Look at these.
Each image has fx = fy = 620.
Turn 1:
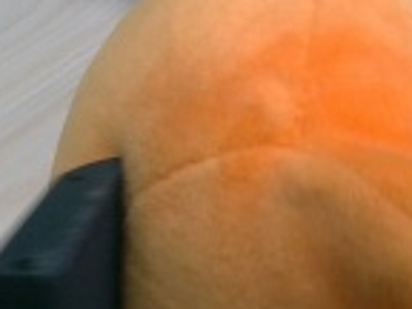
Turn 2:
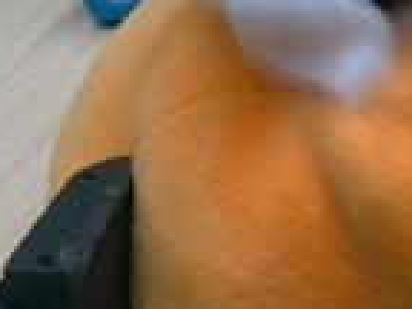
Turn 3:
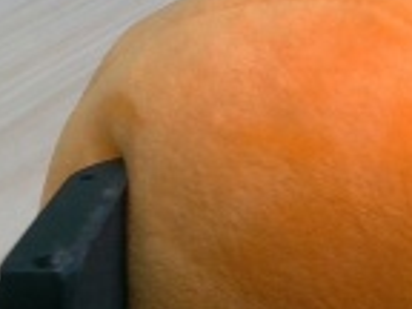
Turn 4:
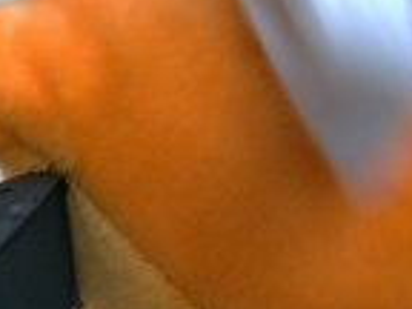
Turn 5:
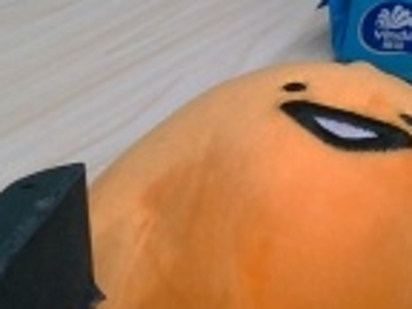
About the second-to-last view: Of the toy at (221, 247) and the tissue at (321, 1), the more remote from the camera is the toy.
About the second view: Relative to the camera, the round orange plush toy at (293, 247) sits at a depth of 7.3 cm.
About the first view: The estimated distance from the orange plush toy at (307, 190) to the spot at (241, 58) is 2.1 cm.
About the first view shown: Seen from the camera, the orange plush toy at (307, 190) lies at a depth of 7.4 cm.
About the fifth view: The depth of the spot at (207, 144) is 12.9 cm.
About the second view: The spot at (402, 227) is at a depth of 6.8 cm.
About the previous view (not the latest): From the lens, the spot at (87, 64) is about 8.6 cm away.
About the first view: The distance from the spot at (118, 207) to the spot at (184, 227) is 1.1 cm.
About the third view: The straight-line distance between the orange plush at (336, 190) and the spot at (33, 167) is 17.4 cm.
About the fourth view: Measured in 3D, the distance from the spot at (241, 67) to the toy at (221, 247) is 2.5 cm.
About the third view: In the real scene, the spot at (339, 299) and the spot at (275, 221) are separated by 1.2 cm, point to point.
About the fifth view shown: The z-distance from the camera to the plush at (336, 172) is 11.5 cm.
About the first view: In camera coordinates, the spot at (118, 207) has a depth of 8.5 cm.
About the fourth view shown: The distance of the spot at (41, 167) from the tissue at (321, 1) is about 4.9 cm.
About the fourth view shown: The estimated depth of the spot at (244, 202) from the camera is 8.0 cm.
